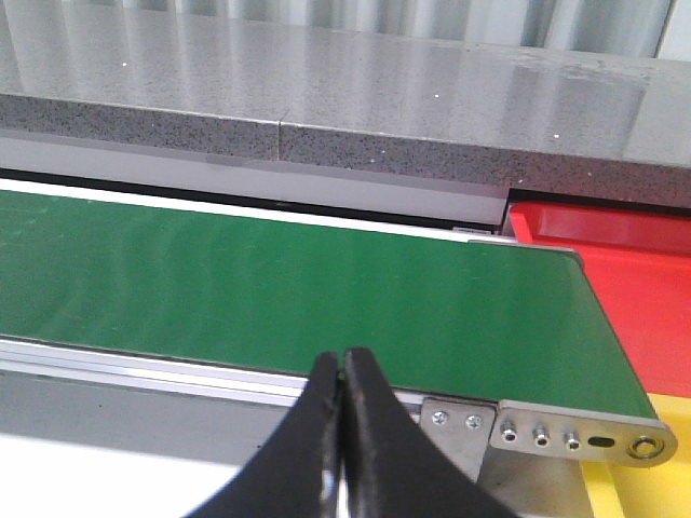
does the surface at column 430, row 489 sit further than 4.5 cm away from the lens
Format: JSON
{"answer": true}
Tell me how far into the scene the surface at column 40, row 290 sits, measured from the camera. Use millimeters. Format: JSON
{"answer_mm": 300}
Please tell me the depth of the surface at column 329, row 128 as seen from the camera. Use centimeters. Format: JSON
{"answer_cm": 49.5}
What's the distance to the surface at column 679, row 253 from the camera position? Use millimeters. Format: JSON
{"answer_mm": 509}
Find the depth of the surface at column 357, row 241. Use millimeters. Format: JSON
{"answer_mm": 368}
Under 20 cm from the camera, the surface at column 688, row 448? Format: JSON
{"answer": false}
